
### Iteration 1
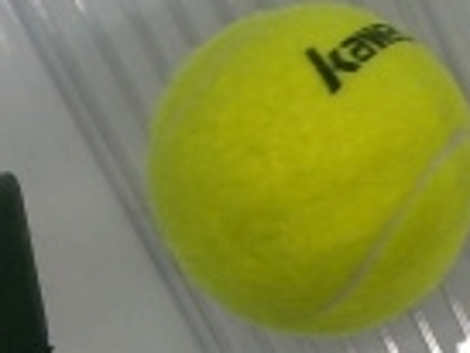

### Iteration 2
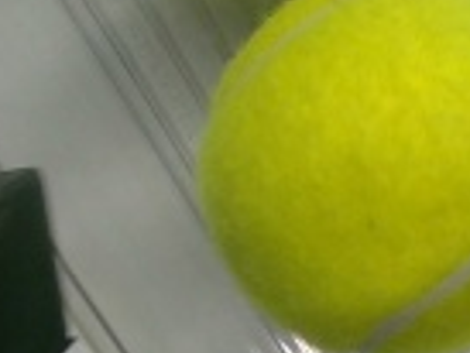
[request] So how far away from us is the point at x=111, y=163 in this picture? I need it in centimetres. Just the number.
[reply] 18.4
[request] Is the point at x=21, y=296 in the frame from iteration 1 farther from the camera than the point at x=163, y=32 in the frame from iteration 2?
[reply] no
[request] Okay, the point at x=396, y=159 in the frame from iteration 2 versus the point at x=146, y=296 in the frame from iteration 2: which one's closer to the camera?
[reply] point at x=396, y=159 in the frame from iteration 2
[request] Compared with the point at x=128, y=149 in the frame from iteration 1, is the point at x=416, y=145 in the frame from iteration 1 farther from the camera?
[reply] no
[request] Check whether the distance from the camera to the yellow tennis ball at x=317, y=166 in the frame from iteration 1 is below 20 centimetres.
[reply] yes
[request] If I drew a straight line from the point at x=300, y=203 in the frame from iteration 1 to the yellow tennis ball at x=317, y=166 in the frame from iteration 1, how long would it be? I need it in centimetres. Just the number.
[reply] 0.7
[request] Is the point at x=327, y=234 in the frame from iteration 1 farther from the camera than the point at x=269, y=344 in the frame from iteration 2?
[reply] no
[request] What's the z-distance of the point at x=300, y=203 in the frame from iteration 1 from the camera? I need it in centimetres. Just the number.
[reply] 13.4
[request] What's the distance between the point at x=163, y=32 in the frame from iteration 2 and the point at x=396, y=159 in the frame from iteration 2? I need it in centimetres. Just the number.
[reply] 8.5
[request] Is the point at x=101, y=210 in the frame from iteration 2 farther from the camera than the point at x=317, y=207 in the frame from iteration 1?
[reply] yes
